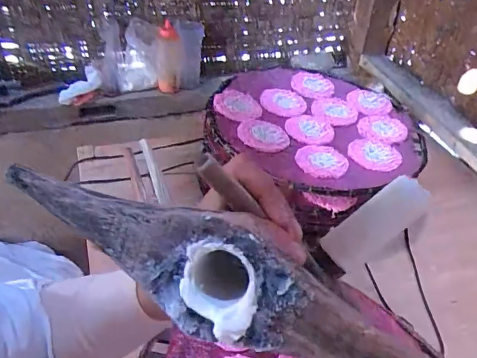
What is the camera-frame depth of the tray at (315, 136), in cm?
72.1
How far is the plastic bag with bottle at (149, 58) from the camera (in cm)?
112.7
